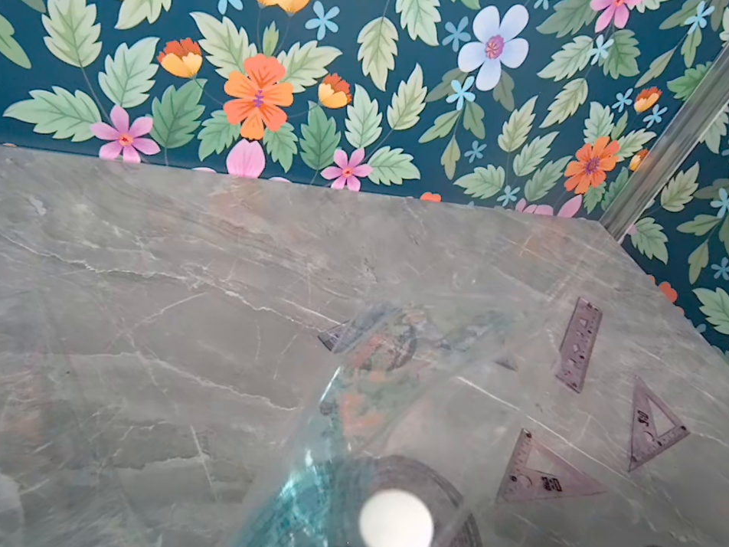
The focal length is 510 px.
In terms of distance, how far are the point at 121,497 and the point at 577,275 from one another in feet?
1.834

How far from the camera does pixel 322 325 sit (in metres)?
0.435

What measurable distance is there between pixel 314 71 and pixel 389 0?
9.9cm

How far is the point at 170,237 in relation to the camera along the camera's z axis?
448 mm

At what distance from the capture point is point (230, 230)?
1.574ft

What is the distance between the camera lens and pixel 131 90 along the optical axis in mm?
495

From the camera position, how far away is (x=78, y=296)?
14.58 inches

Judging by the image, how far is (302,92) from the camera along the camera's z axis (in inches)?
21.60

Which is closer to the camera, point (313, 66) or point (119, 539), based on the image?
point (119, 539)

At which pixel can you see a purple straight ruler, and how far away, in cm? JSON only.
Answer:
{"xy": [580, 344], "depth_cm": 54.7}

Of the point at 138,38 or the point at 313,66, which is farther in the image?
the point at 313,66

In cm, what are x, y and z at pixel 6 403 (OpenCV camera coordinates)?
(-21.0, 7.2, 30.0)

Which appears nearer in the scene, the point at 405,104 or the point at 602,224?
the point at 405,104

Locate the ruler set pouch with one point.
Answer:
(331, 538)

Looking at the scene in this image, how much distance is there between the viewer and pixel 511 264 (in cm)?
61.7

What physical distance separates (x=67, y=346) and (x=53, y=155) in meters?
0.215

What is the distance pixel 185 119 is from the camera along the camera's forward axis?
528 millimetres

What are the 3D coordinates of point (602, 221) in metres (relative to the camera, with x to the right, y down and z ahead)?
(0.387, -0.078, 0.839)

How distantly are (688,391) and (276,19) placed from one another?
0.561 metres
